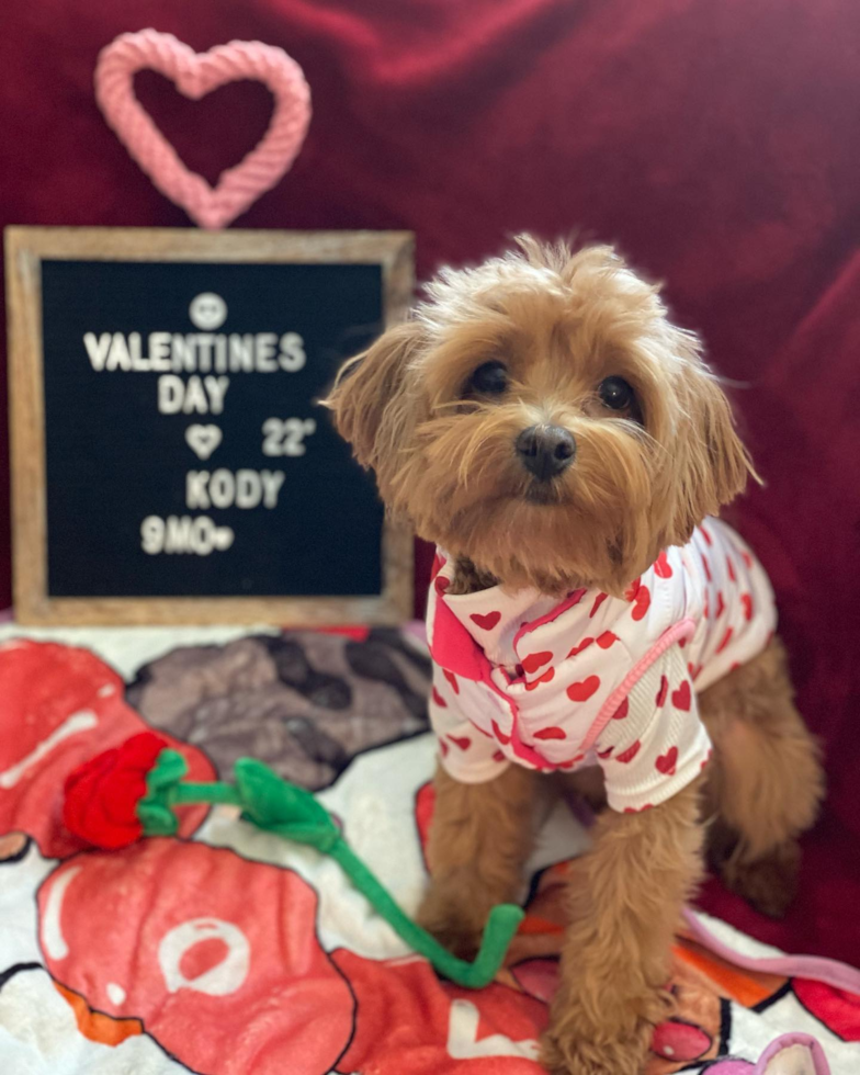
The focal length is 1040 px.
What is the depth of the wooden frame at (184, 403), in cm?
67.4
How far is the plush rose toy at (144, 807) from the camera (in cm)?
53.2
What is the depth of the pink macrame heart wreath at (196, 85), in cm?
60.8
